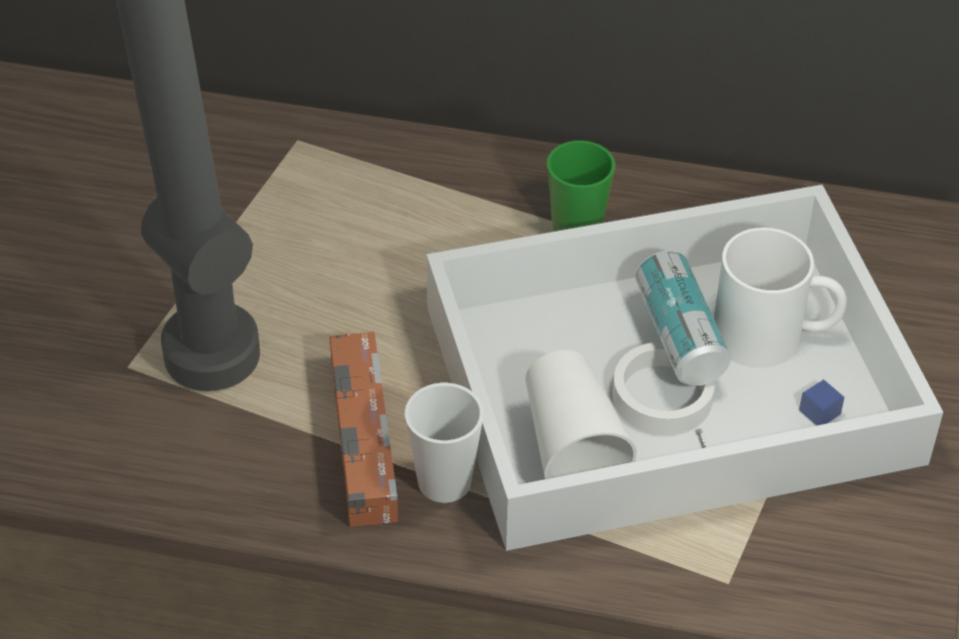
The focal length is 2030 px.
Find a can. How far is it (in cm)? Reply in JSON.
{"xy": [682, 319], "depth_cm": 187.5}
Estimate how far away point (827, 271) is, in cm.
199.5
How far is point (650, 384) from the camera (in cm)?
192.0
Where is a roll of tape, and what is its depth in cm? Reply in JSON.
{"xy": [650, 415], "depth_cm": 186.3}
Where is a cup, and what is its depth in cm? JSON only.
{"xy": [573, 417], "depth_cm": 178.7}
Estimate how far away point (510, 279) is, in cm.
196.9
